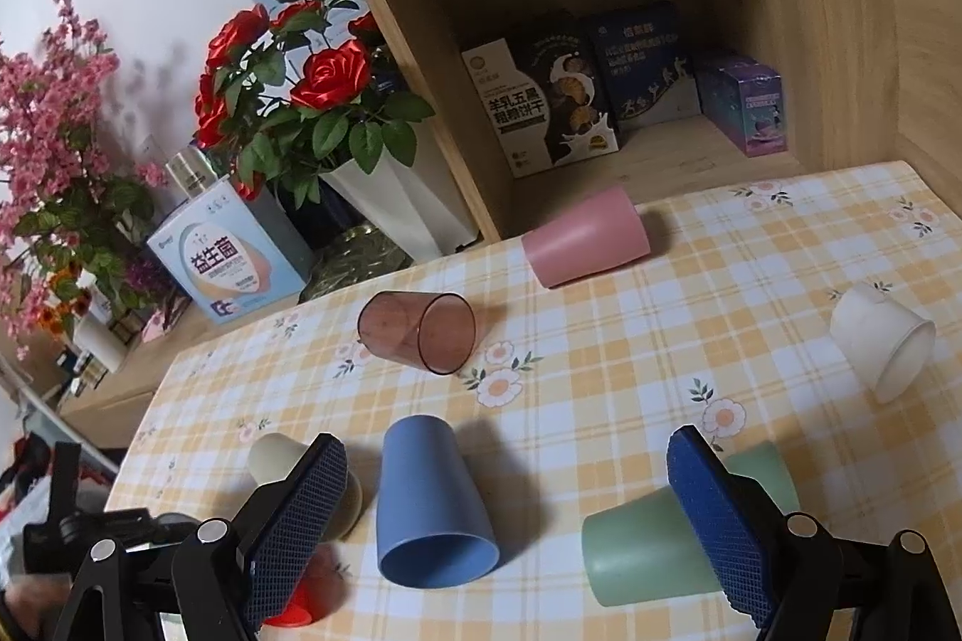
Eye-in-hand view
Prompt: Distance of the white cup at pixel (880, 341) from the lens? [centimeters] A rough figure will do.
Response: Roughly 20cm.

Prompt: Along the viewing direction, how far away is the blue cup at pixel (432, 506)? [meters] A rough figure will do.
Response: Close to 0.22m.

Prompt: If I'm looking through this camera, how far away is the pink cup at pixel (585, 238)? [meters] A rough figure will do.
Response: Looks like 0.38m.

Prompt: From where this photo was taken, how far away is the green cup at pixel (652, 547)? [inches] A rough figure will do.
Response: It's roughly 7in from the lens.

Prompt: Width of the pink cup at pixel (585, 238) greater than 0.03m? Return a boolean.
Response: true

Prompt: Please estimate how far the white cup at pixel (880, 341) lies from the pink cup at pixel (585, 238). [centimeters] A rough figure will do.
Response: Approximately 26cm.

